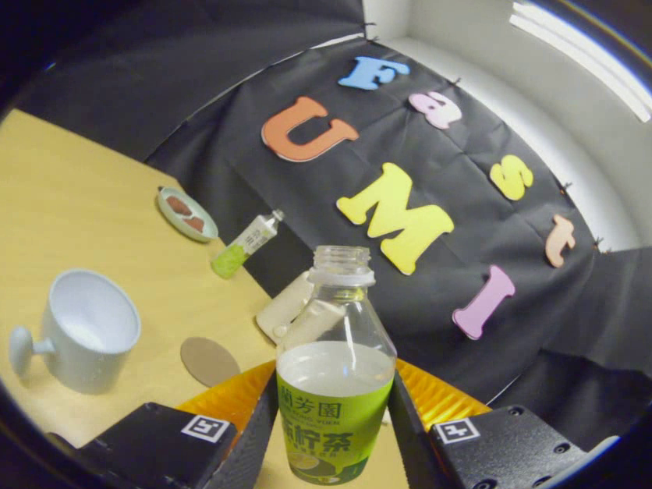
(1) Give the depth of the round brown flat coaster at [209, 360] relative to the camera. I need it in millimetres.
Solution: Estimated at 283mm.
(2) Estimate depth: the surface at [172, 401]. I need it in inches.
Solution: Its depth is about 6.6in.
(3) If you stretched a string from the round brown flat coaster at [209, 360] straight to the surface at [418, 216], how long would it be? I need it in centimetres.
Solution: About 75.7cm.
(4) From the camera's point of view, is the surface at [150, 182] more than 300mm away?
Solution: Yes.
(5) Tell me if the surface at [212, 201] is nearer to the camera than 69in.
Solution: Yes.
